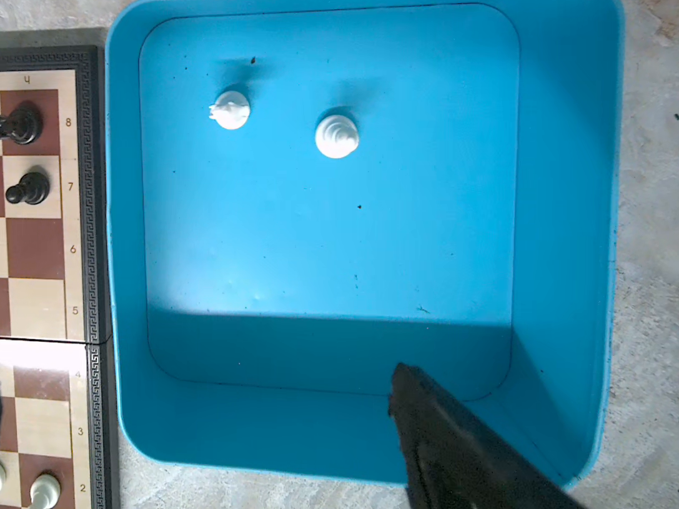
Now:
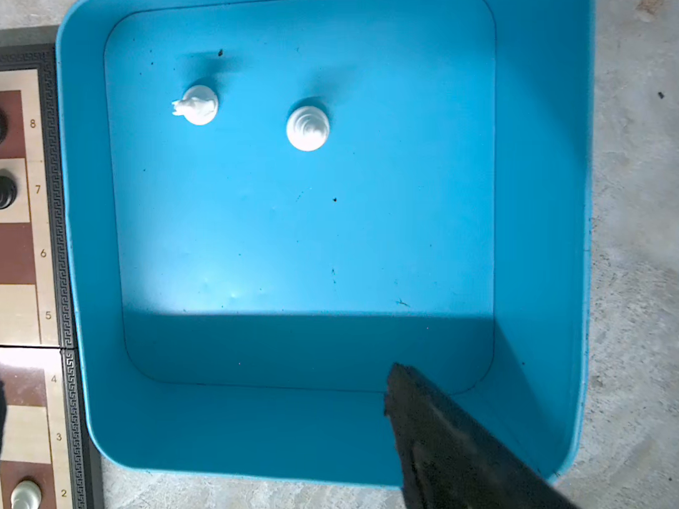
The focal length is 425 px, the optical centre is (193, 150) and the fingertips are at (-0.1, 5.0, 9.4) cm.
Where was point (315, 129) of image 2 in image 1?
[347, 137]
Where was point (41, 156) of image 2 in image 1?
[75, 154]
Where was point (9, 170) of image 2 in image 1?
[43, 166]
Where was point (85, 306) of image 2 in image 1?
[119, 301]
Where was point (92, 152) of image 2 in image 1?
[128, 152]
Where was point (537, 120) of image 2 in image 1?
[562, 136]
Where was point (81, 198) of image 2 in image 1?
[119, 196]
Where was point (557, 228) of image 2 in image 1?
[581, 240]
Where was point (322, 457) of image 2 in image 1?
[334, 456]
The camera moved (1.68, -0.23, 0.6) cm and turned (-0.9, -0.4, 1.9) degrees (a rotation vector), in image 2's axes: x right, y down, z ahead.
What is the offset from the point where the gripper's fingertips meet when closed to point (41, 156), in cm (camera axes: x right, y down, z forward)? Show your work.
In image 1: (75, 154)
Lens distortion: small
Corrected for the turn = (75, 154) rotated by (0.9, 0.4, -1.9) degrees = (78, 151)
Parallax in x = 78 − 41 = 37 px
Pixels from centre = 78 − 193 = -115 px
Depth = (focal length × move right − pixels from centre × move ahead) ÷ parallax = (425 × 1.68 − (-115) × 0.6) ÷ 37 = (714 − (-69)) ÷ 37 = 783 ÷ 37 = 21.2 cm
Right of the camera = (x − centre x) × depth ÷ focal length = (41 − 193) × 21.2 ÷ 425 = -7.6 cm
Down from the camera = (y − centre y) × depth ÷ focal length = (156 − 150) × 21.2 ÷ 425 = 0.3 cm
From the fingertips = (right, down, depth) − fingertips = (-7.6, 0.3, 21.2) − (-0.1, 5.0, 9.4) = (-7.5, -4.7, 11.8) cm
Between the fingers? no
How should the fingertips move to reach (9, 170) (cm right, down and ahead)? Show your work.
In image 1: (43, 166)
Lens distortion: small
Corrected for the turn = (43, 166) rotated by (0.9, 0.4, -1.9) degrees = (47, 164)
Parallax in x = 47 − 9 = 38 px
Pixels from centre = 47 − 193 = -146 px
Depth = (focal length × move right − pixels from centre × move ahead) ÷ parallax = (425 × 1.68 − (-146) × 0.6) ÷ 38 = (714 − (-87.6)) ÷ 38 = 801.6 ÷ 38 = 21.1 cm
Right of the camera = (x − centre x) × depth ÷ focal length = (9 − 193) × 21.1 ÷ 425 = -9.1 cm
Down from the camera = (y − centre y) × depth ÷ focal length = (170 − 150) × 21.1 ÷ 425 = 1.0 cm
From the fingertips = (right, down, depth) − fingertips = (-9.1, 1.0, 21.1) − (-0.1, 5.0, 9.4) = (-9.0, -4.0, 11.7) cm
Between the fingers? no
